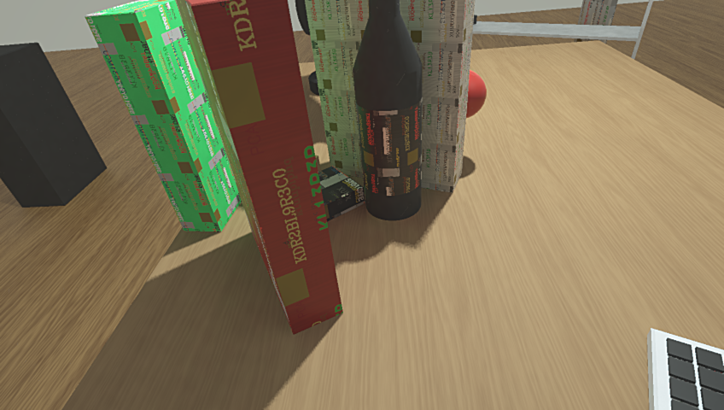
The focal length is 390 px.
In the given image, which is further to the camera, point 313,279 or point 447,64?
point 447,64

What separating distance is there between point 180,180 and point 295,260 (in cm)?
23.2

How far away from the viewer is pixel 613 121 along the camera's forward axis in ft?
2.196

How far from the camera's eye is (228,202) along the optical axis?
0.529 m

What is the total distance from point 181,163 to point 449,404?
1.243 feet

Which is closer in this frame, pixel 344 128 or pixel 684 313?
pixel 684 313

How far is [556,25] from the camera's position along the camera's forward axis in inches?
62.17

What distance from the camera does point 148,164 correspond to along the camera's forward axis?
216.9 centimetres

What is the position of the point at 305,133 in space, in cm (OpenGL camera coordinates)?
(-4.0, 5.0, -27.0)

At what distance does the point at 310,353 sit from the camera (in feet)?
1.162

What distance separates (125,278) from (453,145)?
4.645ft

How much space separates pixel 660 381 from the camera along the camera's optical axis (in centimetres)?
29.3

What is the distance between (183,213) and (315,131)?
1.038 ft

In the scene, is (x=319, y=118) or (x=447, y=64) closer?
(x=447, y=64)

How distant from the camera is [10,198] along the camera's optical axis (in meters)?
1.991

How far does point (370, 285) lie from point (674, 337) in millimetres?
268

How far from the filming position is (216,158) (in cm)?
49.7

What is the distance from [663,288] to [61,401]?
4.566 feet

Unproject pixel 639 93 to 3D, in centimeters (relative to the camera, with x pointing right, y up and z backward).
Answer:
(54.3, 21.8, -75.5)

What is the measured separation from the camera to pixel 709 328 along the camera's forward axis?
340 millimetres

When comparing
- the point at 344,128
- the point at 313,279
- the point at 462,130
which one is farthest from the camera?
the point at 344,128

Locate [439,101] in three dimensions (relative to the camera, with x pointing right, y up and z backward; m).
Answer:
(0.094, 0.126, -0.470)

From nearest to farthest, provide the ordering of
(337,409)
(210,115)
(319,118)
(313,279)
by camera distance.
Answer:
(337,409) < (313,279) < (210,115) < (319,118)
